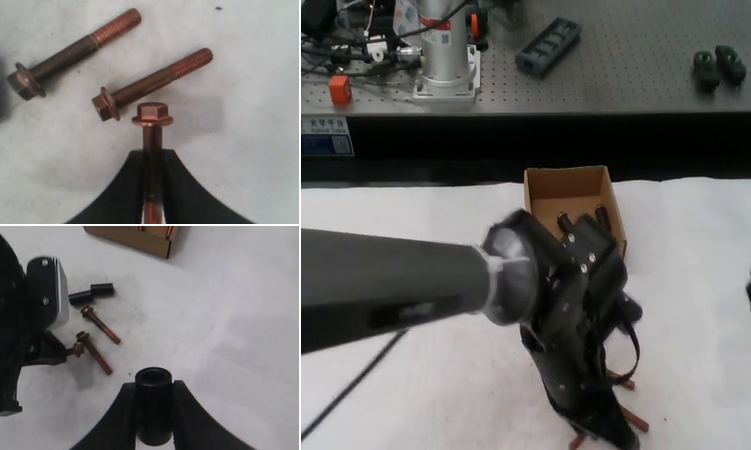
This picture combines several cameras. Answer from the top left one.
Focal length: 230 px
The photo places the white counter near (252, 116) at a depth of 13.9 cm.
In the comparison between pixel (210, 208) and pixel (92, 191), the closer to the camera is pixel (210, 208).
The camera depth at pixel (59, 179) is 12.1 cm.
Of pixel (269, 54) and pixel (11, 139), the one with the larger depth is pixel (269, 54).
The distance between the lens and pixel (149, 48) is 12.3 cm.
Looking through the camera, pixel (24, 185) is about 11.8 cm away.
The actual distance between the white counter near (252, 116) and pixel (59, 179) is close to 11.4 cm.
